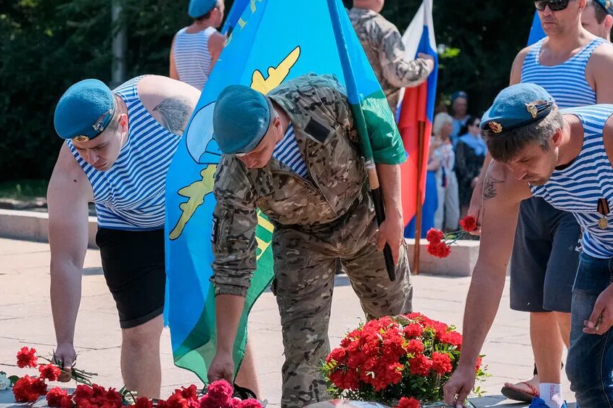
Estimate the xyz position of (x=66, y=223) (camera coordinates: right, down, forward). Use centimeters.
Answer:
(-99, 8, 591)

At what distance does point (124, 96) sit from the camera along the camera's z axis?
6095 mm

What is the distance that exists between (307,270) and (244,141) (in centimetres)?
105

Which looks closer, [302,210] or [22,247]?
[302,210]

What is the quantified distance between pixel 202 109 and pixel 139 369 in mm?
1119

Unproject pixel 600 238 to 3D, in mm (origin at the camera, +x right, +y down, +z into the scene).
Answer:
(1004, 116, 4994)

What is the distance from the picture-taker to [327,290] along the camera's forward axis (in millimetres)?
5859

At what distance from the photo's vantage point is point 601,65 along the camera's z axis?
611 centimetres

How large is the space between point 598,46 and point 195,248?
1.93 metres

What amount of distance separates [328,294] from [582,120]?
5.20 ft

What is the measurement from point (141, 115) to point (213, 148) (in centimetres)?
40

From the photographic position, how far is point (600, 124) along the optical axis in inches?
183

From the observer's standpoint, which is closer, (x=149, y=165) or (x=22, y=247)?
(x=149, y=165)

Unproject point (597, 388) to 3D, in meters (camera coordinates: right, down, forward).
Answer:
(1.01, 0.64, 5.10)

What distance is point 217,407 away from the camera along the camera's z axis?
507 cm

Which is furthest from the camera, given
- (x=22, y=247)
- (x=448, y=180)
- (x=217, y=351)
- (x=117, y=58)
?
(x=117, y=58)

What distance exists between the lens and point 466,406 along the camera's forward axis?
5.15 meters

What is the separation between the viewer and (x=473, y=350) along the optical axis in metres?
4.76

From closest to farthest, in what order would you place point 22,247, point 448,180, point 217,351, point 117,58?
point 217,351, point 22,247, point 448,180, point 117,58

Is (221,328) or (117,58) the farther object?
(117,58)

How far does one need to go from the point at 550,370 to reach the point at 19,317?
4040 millimetres

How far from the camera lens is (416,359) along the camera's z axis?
16.7ft

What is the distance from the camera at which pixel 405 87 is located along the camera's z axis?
10040 millimetres
